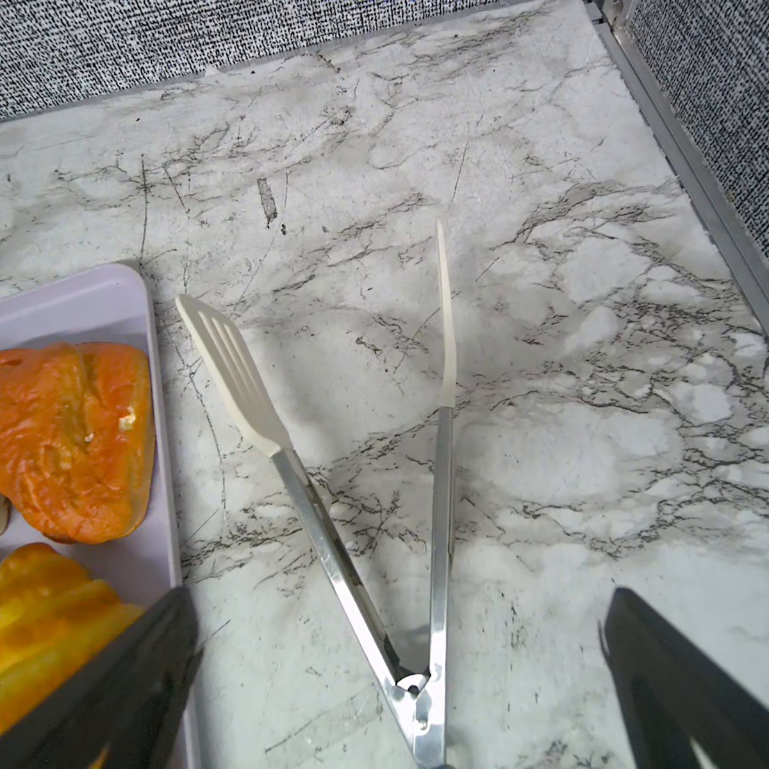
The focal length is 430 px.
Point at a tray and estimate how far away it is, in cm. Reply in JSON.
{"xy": [95, 305], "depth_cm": 29.7}
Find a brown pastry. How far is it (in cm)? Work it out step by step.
Location: (57, 407)
Opposite edges: (49, 347), (65, 542)
Span in pixels = sqrt((65 - 49)**2 + (542 - 347)**2) = 196 px
Actual span ~ 9.8 cm
Depth = focal length * actual span / span in pixels = 430 * 9.8 / 196 = 21.5 cm
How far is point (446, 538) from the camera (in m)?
0.217
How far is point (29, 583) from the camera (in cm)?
20.0
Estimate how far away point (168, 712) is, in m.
0.080
